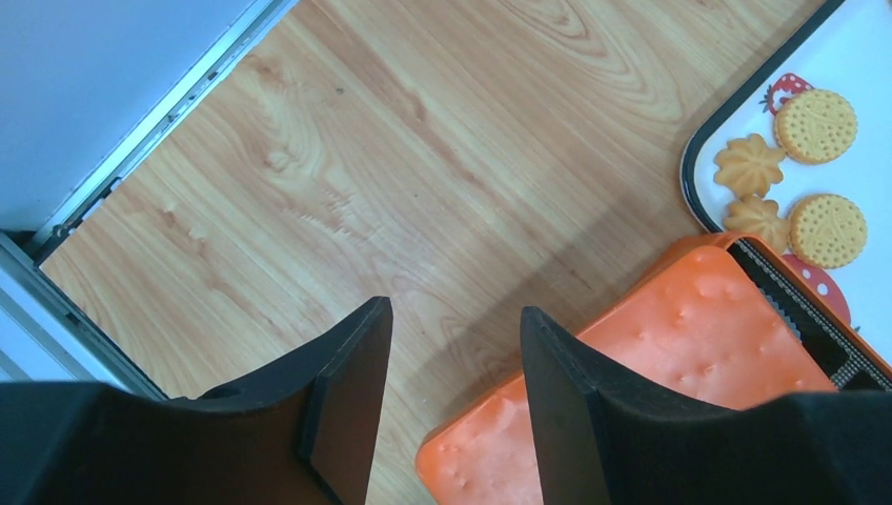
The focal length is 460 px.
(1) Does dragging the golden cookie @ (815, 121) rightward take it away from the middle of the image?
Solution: yes
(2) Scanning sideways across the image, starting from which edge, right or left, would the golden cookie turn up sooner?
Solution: right
